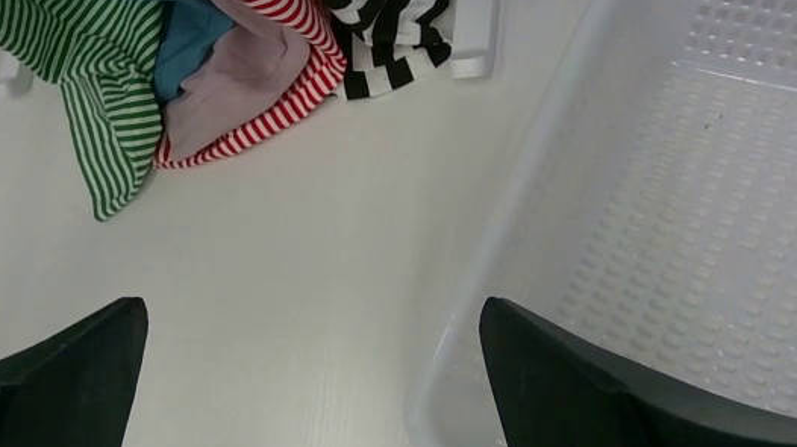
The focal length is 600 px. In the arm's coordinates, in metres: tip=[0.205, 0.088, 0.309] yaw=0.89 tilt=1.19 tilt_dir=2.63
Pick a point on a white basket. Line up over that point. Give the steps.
White basket: pixel (643, 229)
Where the gripper would land: (457, 363)
Error right in the picture ≈ 0.115 m
Error up in the picture ≈ 0.090 m
Picture right, in the arm's axes = (cos(yaw), sin(yaw)) = (cos(0.89), sin(0.89)) = (0.629, 0.777)
Picture up, in the arm's axes = (-sin(yaw), cos(yaw)) = (-0.777, 0.629)
Move = error right × picture right + error up × picture up = 0.115 × (0.629, 0.777) + 0.090 × (-0.777, 0.629) = (0.002, 0.146) m
New position = tip + move = (0.205, 0.088) + (0.002, 0.146) = (0.207, 0.234) m
Length of the move = √(0.002² + 0.146²) = 0.146 m
Lined up before the move (within 0.02 m)? 0.146 ≥ 0.02, so no
